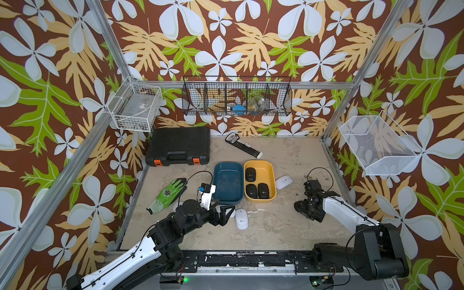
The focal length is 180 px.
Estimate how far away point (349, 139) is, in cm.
101.9
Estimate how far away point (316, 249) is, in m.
0.680
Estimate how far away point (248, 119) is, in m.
1.156
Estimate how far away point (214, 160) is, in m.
1.097
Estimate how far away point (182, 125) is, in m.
1.191
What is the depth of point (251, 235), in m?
0.830
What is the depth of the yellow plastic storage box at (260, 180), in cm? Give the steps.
Edge pixels: (259, 159), (261, 201)
Real size ≈ 23.3 cm
Apparent size = √((261 - 259)² + (201 - 159)²) = 42 px
Depth = focal length · real size / apparent size = 180 · 23.3 / 42 = 99.9 cm
